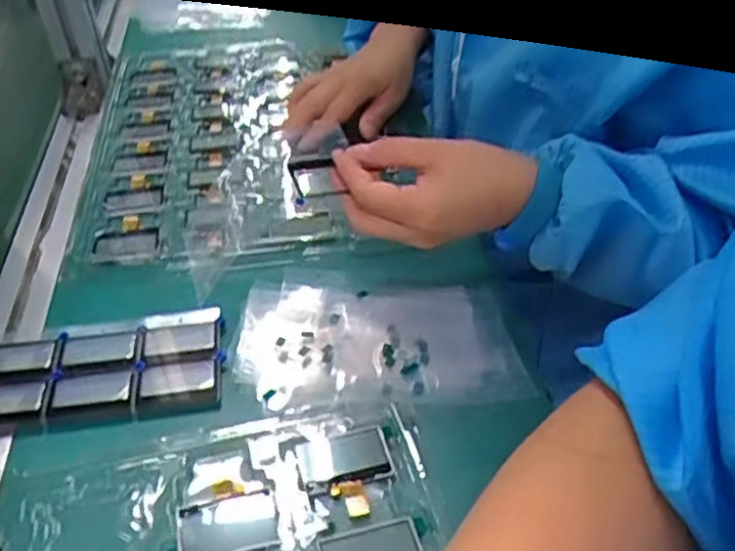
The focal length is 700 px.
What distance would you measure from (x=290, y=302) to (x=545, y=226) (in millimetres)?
167

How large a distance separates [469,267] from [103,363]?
0.236m

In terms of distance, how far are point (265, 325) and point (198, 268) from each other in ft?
0.244

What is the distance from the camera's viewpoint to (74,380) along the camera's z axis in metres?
0.405

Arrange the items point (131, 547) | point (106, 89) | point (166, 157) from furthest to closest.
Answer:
1. point (106, 89)
2. point (166, 157)
3. point (131, 547)

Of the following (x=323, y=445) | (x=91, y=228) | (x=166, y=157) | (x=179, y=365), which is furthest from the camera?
(x=166, y=157)

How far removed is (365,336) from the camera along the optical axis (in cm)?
43.0

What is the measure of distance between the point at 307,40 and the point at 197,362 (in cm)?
62.1

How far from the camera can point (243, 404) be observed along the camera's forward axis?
391 mm

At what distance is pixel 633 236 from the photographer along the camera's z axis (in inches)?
16.10

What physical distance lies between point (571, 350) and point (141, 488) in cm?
37.0

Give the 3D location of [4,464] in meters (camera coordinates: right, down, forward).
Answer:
(-0.188, 0.098, 0.364)

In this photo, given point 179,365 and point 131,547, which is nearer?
point 131,547

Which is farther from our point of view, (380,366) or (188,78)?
(188,78)

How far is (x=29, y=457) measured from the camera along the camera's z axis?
0.366m

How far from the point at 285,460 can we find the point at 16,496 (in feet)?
0.438

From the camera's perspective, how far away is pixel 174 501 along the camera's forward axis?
343mm

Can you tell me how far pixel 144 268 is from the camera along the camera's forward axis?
478 millimetres

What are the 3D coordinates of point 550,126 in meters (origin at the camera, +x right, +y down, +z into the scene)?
(0.124, -0.101, 0.477)

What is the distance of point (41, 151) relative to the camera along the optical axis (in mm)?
626

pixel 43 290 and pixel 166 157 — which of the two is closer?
pixel 43 290

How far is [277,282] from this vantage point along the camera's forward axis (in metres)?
0.462

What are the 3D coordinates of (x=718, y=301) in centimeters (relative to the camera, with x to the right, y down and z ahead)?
(13.3, 1.0, 26.7)
